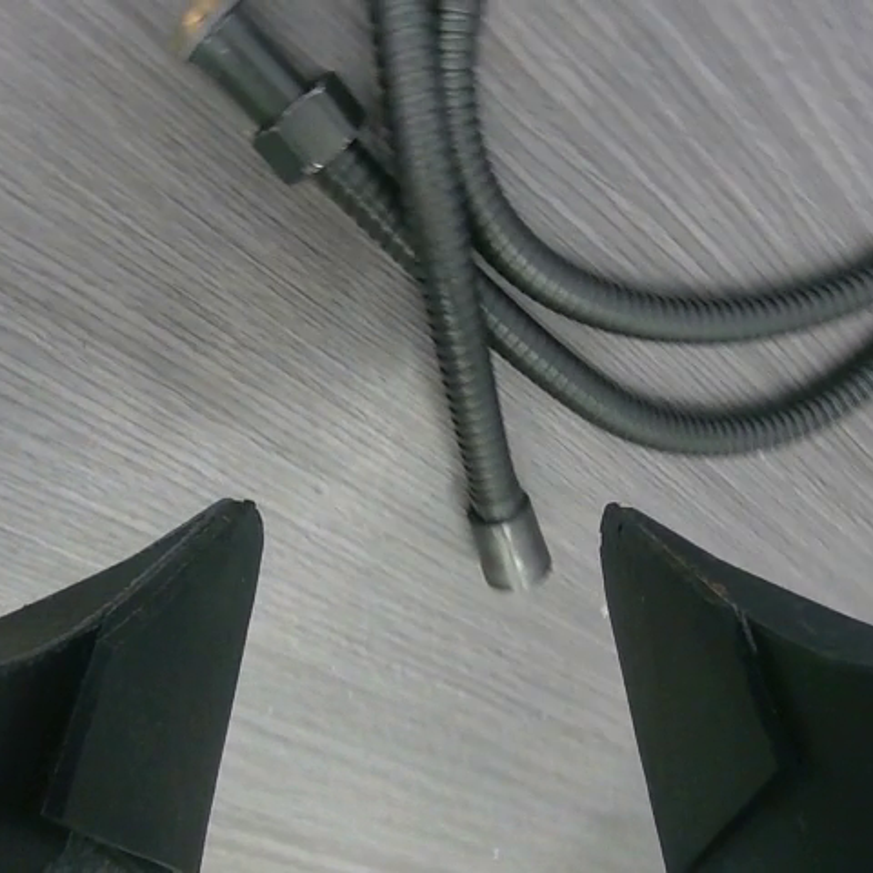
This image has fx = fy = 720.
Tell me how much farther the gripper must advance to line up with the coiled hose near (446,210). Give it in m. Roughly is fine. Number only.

0.06

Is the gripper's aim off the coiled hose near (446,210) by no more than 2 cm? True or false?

false

